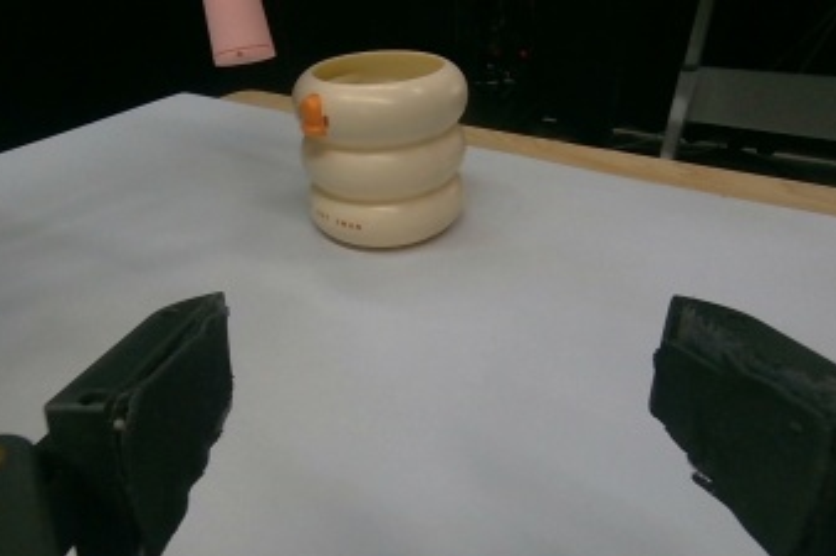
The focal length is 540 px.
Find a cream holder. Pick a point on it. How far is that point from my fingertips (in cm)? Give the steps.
Where the fingertips would meet: pixel (430, 327), depth ≈ 11.2 cm
Cream holder: pixel (379, 100), depth ≈ 27.8 cm
Ahead = object depth − fingertip depth = 27.8 − 11.2 = 16.6 cm
Right of the fingertips ≈ -1.3 cm
Down from the fingertips ≈ -10.8 cm
Straight-line distance = √(ahead² + right² + down²) = √(16.6² + (-1.3)² + (-10.8)²) = 19.8 cm
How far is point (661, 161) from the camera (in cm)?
46.6
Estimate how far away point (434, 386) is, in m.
0.24
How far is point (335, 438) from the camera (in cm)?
22.0
